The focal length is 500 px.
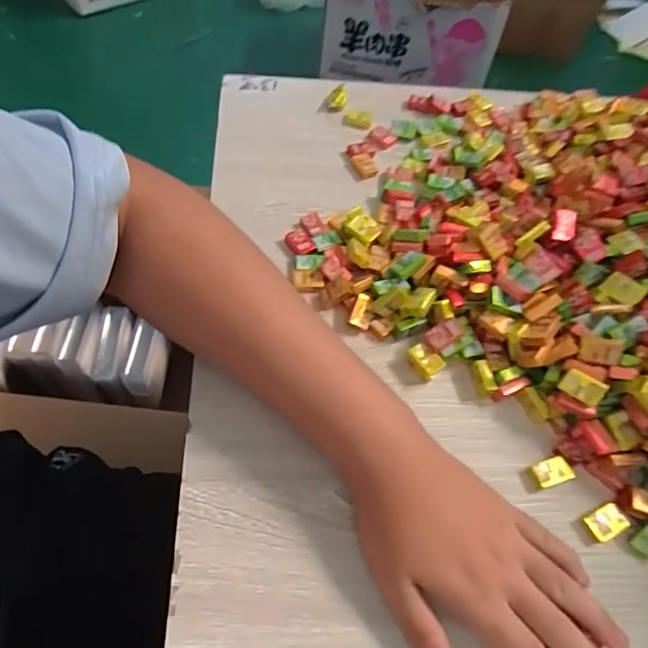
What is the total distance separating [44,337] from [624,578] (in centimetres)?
86.4

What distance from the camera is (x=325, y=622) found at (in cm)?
29.5

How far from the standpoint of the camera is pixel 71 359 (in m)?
0.84

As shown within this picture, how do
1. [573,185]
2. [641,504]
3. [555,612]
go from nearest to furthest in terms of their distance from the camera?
[555,612] < [641,504] < [573,185]

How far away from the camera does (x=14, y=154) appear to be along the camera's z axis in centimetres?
24.1

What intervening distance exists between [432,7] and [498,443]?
4.561ft

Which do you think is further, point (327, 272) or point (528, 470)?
point (327, 272)

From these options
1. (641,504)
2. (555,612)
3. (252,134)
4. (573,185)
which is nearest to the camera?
(555,612)

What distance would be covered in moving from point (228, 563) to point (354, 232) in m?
0.28

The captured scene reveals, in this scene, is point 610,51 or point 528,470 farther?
point 610,51

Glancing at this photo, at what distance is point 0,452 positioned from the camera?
536 mm

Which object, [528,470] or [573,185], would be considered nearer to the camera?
[528,470]

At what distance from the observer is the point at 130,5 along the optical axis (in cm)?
178.7

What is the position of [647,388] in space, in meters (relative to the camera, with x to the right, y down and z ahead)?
(0.213, 0.043, 0.350)

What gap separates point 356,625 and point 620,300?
0.30 m

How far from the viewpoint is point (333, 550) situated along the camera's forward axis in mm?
318

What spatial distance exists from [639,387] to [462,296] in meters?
0.13

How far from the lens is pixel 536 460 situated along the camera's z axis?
370mm

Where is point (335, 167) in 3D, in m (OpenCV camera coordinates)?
(0.010, -0.159, 0.521)

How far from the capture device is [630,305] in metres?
0.39

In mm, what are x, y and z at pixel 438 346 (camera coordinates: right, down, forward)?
(86, 18, 391)

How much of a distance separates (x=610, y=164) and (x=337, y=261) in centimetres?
27.4

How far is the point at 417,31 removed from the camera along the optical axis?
1.45 meters
